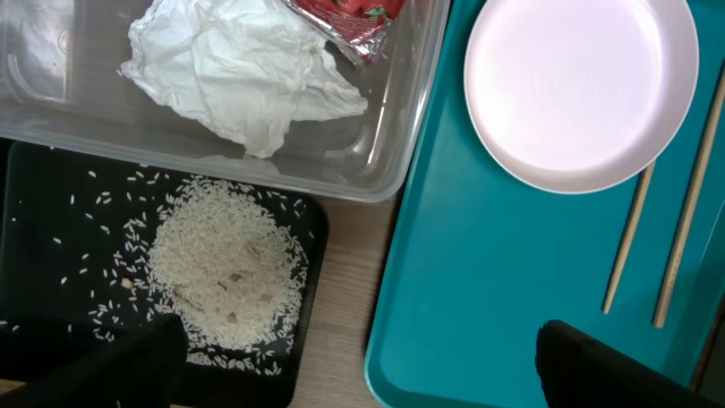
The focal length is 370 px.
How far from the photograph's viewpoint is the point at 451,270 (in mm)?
325

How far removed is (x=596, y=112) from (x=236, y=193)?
12.15 inches

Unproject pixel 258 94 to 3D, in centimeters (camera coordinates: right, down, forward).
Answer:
(-7.6, -8.0, 26.4)

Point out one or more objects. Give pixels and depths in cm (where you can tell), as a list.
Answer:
- clear tub (374,170)
- rice scraps (227,266): 30.9 cm
- black tray (47,180): 29.2 cm
- crumpled napkin (245,68): 25.3 cm
- red wrapper (352,14)
- teal tray (476,282): 32.8 cm

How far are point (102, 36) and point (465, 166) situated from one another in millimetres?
302

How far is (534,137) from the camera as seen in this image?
30.8 cm

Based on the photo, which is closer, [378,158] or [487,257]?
[378,158]

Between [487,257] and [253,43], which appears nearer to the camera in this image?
[253,43]

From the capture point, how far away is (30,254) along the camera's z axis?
301 mm

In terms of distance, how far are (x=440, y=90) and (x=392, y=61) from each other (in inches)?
1.78

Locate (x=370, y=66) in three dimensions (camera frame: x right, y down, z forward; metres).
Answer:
(0.005, -0.109, 0.288)

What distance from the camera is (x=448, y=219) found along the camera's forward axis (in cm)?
31.7

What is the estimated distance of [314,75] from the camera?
262mm

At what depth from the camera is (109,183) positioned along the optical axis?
0.295 metres

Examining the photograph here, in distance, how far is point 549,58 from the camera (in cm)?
29.9

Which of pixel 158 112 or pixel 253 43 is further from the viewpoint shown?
pixel 158 112

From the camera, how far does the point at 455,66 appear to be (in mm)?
297

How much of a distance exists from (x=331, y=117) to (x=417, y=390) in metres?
0.259
